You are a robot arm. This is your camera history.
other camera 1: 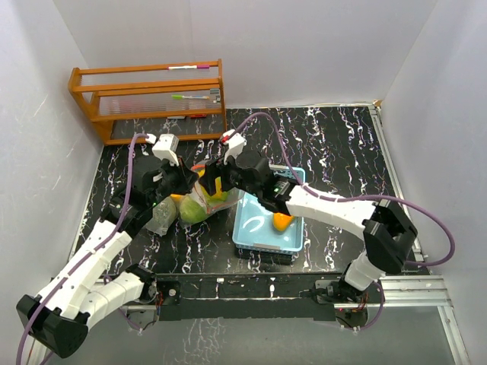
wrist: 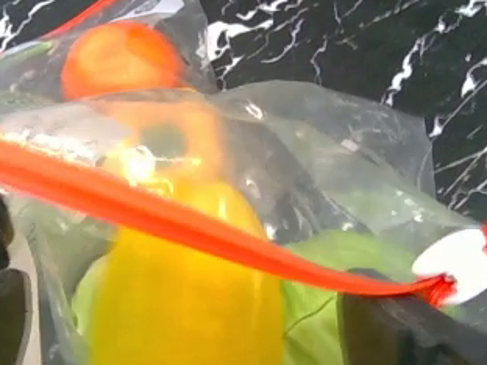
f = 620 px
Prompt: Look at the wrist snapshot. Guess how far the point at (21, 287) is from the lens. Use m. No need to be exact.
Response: 0.13

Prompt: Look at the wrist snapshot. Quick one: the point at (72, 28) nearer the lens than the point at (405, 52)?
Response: No

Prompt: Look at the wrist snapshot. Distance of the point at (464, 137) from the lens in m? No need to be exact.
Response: 0.36

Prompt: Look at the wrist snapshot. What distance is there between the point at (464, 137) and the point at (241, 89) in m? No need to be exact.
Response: 0.14

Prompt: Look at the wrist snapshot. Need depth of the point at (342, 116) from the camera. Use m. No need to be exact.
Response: 0.38

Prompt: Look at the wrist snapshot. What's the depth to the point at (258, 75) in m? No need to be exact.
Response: 0.41

